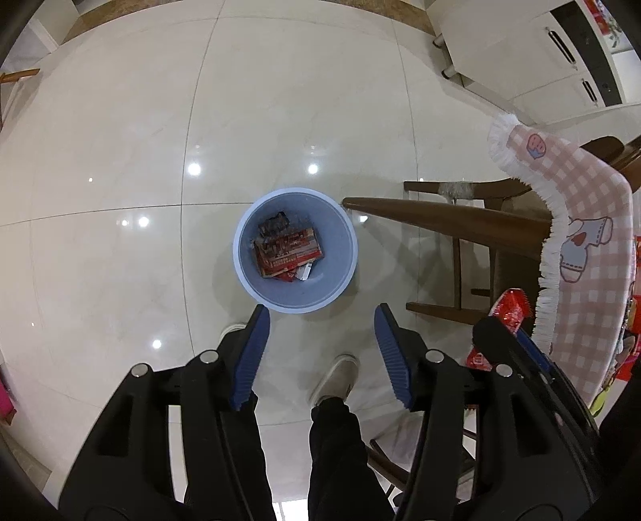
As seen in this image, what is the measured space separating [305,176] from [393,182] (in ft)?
0.997

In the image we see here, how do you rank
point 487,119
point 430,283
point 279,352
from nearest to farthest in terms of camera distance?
1. point 279,352
2. point 430,283
3. point 487,119

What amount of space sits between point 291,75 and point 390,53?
1.590 feet

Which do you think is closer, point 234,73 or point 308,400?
point 234,73

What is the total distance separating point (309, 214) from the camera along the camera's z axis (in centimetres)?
59.7

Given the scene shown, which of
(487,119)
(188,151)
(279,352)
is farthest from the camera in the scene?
(487,119)

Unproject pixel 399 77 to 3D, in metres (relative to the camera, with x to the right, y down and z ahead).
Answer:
(0.314, -0.702, 0.804)

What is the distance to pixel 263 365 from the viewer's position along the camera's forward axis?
2.323 ft

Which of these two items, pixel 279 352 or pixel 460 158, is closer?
pixel 279 352

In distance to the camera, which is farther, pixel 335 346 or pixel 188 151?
pixel 335 346

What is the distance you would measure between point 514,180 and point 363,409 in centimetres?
93.1

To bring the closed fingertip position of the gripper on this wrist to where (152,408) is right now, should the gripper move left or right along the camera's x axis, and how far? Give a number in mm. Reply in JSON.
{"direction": "left", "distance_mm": 57}

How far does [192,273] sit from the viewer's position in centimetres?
64.0

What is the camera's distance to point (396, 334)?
0.317 ft

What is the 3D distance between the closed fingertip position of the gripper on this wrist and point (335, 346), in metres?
0.706

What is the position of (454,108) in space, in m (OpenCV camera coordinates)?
(0.605, -0.642, 0.890)

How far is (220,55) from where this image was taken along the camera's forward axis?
61.3 centimetres

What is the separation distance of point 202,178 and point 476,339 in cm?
72.6

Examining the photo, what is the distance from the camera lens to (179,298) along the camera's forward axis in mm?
630

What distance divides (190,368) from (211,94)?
82.6cm

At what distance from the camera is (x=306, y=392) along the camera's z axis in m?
0.754

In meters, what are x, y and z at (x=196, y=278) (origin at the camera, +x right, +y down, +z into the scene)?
(-0.366, 0.088, 0.644)

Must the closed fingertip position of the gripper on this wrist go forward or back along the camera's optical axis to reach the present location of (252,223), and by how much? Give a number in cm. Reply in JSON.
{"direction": "forward", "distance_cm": 41.1}

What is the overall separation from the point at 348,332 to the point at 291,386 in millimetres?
270

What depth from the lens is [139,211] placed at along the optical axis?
58.3 cm

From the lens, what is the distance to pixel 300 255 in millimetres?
638

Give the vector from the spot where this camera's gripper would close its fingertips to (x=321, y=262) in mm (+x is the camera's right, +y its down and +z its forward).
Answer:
(-4, 2, 510)
